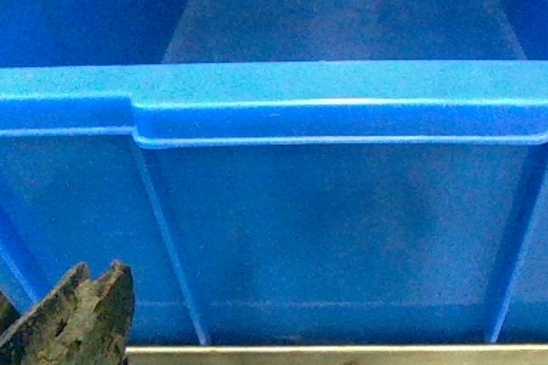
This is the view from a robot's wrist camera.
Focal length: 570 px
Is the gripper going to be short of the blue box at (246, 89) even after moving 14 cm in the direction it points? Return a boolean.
false
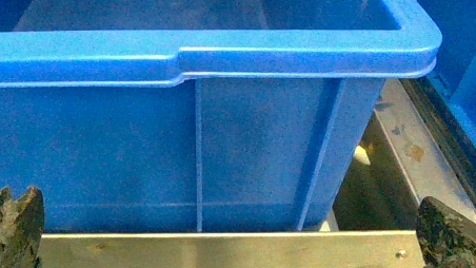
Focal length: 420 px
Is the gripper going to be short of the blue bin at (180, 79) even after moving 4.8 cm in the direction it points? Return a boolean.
true
